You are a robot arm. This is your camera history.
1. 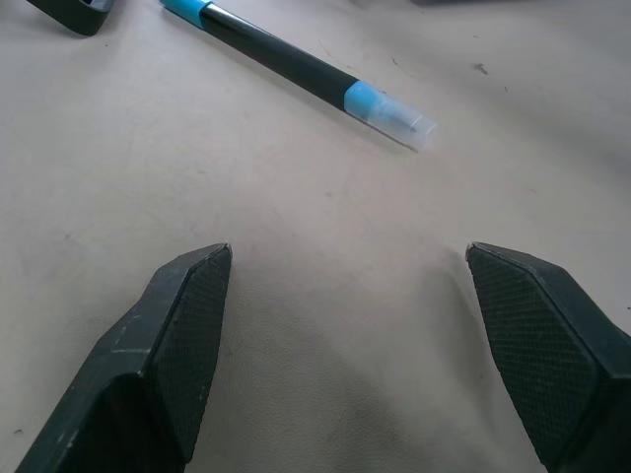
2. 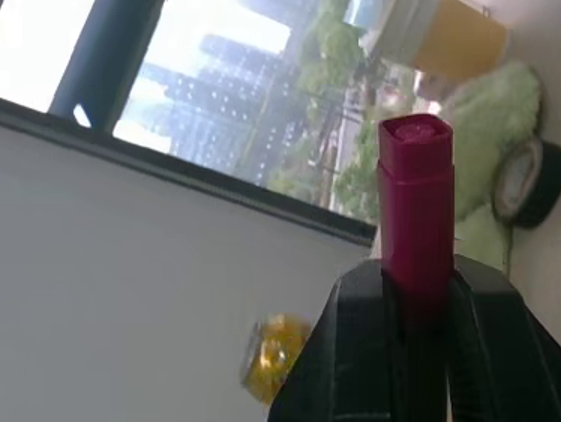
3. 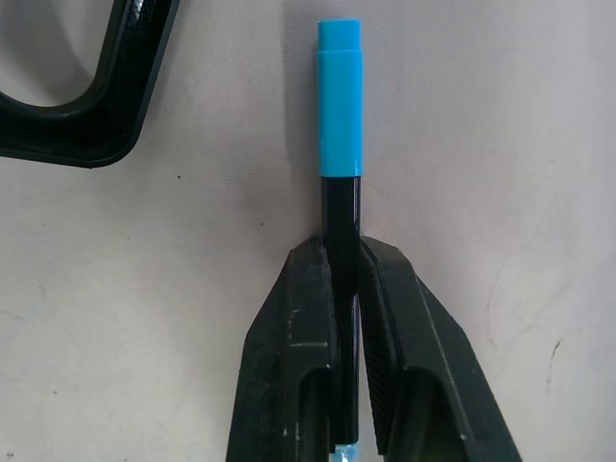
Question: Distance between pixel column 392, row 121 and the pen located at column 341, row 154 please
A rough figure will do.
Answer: 18 mm

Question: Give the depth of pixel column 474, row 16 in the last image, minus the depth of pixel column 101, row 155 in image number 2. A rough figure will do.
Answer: -673 mm

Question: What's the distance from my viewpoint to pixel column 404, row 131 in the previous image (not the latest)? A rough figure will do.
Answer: 82 mm

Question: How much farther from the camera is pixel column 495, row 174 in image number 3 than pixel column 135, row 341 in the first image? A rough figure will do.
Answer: 39 mm

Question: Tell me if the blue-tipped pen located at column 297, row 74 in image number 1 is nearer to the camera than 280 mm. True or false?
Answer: True

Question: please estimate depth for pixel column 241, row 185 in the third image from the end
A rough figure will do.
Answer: 120 mm

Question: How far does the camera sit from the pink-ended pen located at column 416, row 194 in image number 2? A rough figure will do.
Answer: 81 mm

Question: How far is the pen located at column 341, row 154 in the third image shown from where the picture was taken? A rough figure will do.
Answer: 87 mm

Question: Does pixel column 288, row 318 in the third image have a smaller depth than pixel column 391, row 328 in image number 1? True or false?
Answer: True

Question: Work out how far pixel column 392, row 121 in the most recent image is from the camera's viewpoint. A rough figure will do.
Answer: 94 mm

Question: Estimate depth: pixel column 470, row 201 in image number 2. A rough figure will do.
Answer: 333 mm

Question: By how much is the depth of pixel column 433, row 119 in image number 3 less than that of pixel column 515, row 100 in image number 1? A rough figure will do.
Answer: 54 mm

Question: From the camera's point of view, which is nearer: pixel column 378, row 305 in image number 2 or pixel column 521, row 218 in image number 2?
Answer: Pixel column 378, row 305 in image number 2

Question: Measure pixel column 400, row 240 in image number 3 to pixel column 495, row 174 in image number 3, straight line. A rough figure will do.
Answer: 30 mm

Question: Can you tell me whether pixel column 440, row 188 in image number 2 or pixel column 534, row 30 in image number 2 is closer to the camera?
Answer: Pixel column 440, row 188 in image number 2

